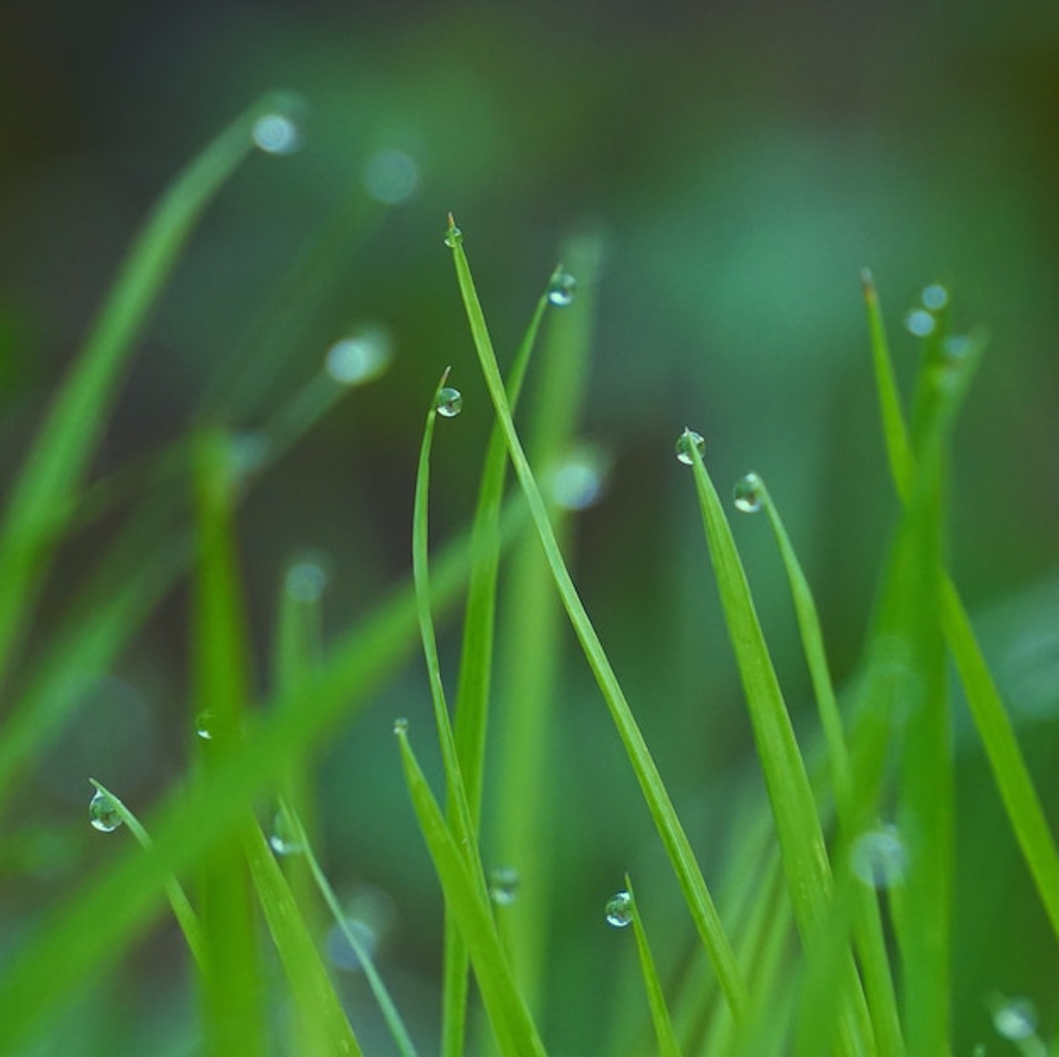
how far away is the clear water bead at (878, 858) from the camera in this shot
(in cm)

about 12 centimetres

